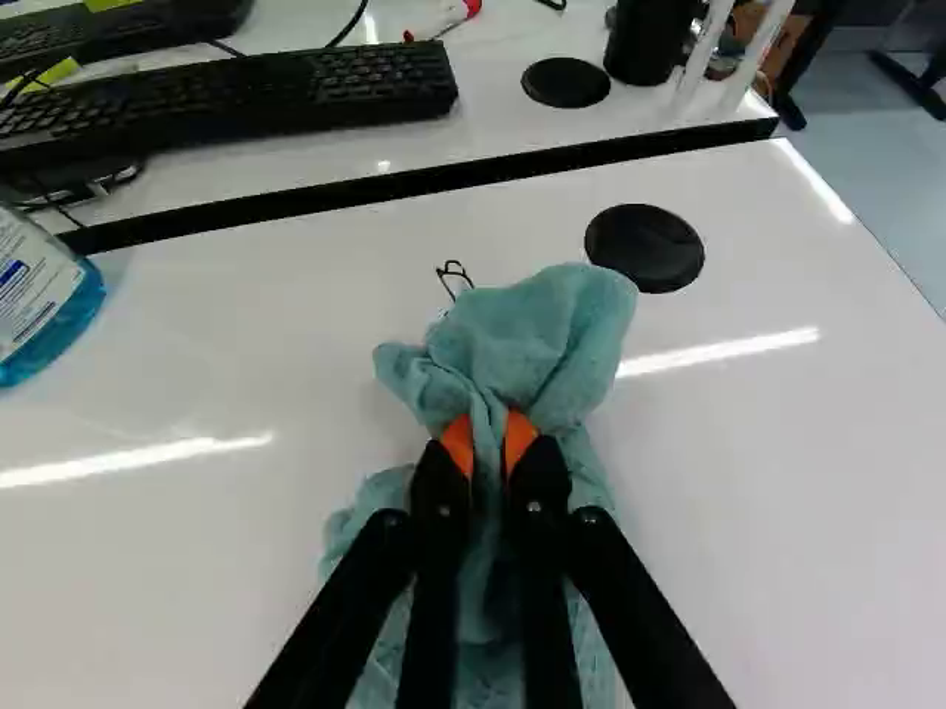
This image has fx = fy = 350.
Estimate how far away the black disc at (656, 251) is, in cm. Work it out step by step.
Real span ≈ 8.8 cm
Opposite edges: (596, 217), (696, 275)
Span in the image = √((696 - 596)² + (275 - 217)²) = 116 px
Distance = focal length · real span / span in the image = 350 · 8.8 / 116 = 26.6 cm
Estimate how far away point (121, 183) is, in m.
0.302
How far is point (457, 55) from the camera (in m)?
0.384
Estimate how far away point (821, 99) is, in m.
1.660
